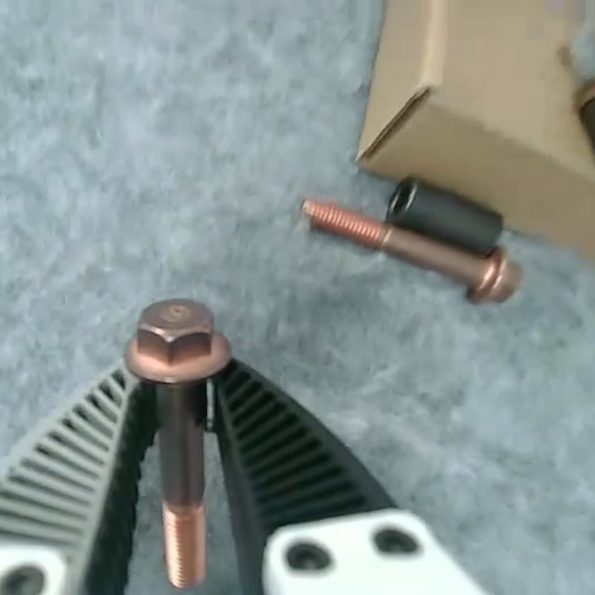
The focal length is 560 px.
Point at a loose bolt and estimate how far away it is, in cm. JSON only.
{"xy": [407, 242], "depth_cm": 18.6}
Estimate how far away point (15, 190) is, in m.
0.171
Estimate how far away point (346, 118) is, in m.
0.205
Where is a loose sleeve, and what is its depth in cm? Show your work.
Location: (444, 215)
Opposite edges: (392, 197), (499, 236)
Span in the image = √((499 - 392)² + (236 - 197)²) = 114 px
Physical span ≈ 3.7 cm
Depth = focal length · physical span / span in the image = 560 · 3.7 / 114 = 18.2 cm
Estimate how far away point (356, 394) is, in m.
0.173
